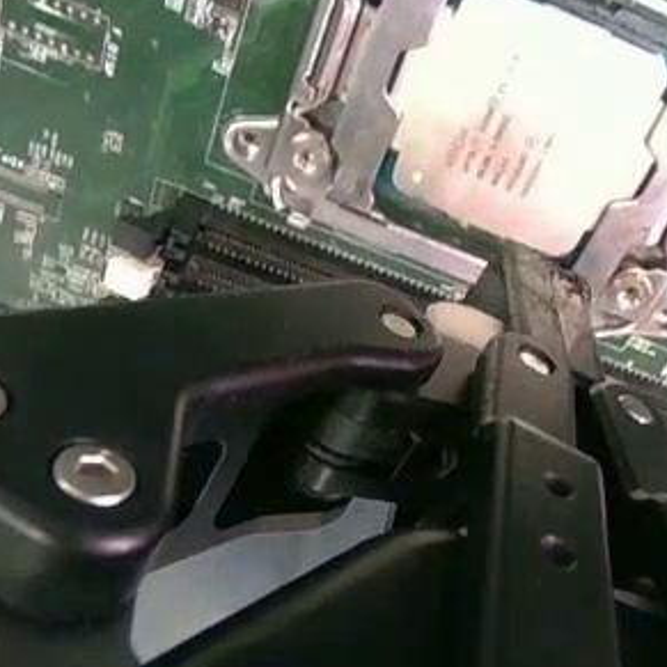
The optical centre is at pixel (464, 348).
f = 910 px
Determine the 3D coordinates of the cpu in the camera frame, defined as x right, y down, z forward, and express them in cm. (1.2, -4.2, 16.5)
